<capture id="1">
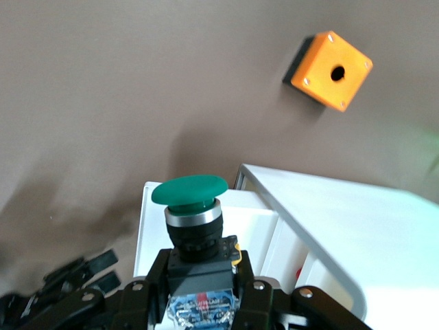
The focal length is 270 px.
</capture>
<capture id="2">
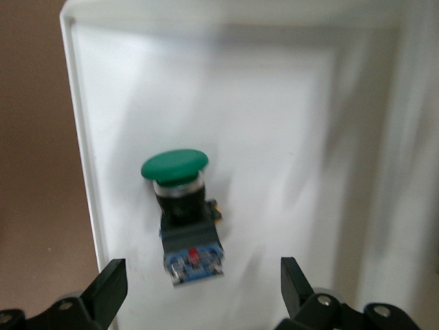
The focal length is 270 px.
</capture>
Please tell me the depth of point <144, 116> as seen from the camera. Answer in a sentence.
Point <144, 116> has a depth from the camera of 0.165 m.
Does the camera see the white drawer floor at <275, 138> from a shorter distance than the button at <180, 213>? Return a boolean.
False
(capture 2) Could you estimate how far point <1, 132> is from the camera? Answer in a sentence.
Point <1, 132> has a depth from the camera of 0.222 m.
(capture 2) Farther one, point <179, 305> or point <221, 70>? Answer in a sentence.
Ranking point <179, 305> and point <221, 70> by depth, the farther comes out as point <179, 305>.
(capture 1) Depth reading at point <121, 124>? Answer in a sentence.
The estimated depth of point <121, 124> from the camera is 0.371 m.
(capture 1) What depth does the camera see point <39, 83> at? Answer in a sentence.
The camera depth at point <39, 83> is 0.332 m.
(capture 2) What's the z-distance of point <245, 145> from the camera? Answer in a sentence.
The distance between the camera and point <245, 145> comes out to 0.187 m.
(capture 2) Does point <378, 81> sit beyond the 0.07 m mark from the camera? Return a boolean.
True
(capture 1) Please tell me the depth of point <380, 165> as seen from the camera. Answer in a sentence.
Point <380, 165> appears at a camera distance of 0.492 m.
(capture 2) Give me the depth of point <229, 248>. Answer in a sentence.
Point <229, 248> is at a depth of 0.211 m.
